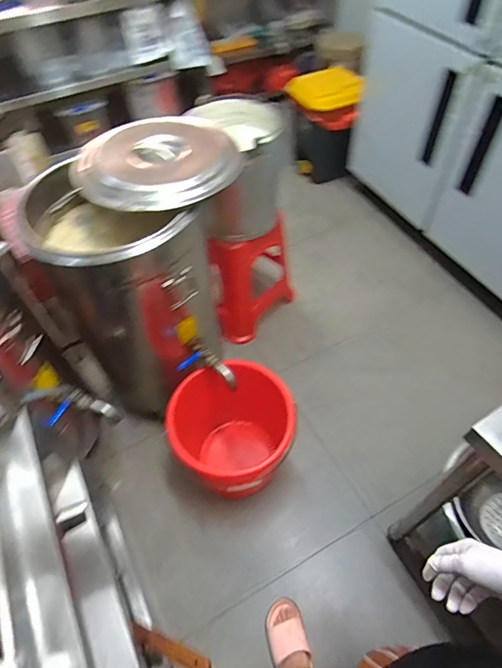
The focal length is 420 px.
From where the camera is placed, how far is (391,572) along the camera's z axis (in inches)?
45.79

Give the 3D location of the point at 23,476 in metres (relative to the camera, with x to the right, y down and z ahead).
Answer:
(-0.435, 0.273, 0.799)

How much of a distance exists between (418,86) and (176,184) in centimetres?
100.7

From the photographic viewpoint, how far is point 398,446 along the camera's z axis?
4.935 ft

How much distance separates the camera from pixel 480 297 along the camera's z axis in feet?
5.459

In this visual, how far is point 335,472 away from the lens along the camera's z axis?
4.599ft

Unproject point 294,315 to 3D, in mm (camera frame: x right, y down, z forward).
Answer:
(182, -78, 1741)

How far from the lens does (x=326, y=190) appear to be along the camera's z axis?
219.5cm

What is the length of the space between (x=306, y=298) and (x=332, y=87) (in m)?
0.916

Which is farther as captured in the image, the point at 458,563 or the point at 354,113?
the point at 354,113

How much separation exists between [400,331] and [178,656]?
1.318m

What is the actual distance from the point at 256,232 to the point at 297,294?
1.560 ft

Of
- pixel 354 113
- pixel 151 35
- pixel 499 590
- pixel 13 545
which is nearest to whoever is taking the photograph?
pixel 499 590

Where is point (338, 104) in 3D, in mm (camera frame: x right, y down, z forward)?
(378, -996, 1812)

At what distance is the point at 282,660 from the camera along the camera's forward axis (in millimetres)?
1030

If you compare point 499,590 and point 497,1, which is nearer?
point 499,590

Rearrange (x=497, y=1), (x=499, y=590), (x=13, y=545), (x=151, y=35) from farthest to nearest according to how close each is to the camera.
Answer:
(x=151, y=35) > (x=497, y=1) > (x=13, y=545) > (x=499, y=590)

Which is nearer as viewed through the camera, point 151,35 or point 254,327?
point 254,327

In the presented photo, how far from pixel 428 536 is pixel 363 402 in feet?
1.826

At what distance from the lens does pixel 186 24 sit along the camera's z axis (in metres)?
2.140

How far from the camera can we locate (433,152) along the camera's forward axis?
63.72 inches

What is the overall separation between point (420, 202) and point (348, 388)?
86.8cm

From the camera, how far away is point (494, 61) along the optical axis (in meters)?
1.269
